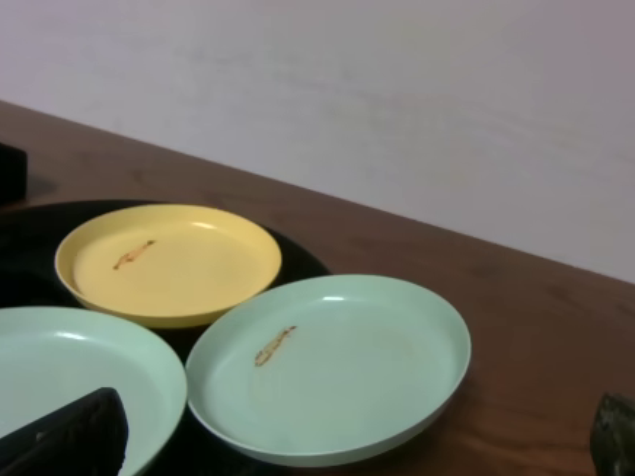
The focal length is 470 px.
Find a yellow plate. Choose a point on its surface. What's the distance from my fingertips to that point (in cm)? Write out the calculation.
Where the fingertips would meet: at (351, 433), depth ≈ 9.5 cm
Yellow plate: at (160, 262), depth ≈ 42.7 cm
Forward = object depth − fingertip depth = 42.7 − 9.5 = 33.2 cm
Right of the fingertips ≈ -17.3 cm
Down from the fingertips ≈ -3.2 cm
Total distance = √(forward² + right² + down²) = √(33.2² + (-17.3)² + (-3.2)²) = 37.6 cm
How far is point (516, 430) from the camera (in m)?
0.332
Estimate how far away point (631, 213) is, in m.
0.555
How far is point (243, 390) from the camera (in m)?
0.304
